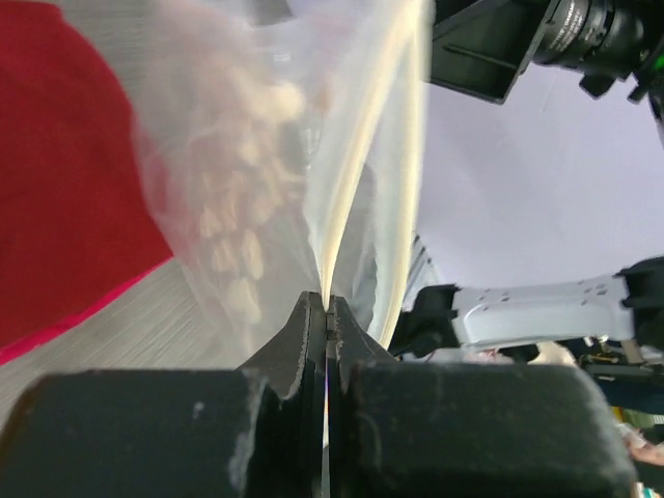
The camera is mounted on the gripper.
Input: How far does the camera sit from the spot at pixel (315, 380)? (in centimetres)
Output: 7.1 cm
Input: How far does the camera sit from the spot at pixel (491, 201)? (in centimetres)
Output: 77.6 cm
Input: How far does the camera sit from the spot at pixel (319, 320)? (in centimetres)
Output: 11.3 cm
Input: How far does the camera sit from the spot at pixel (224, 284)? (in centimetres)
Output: 30.0 cm
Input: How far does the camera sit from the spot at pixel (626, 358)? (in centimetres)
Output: 89.1 cm
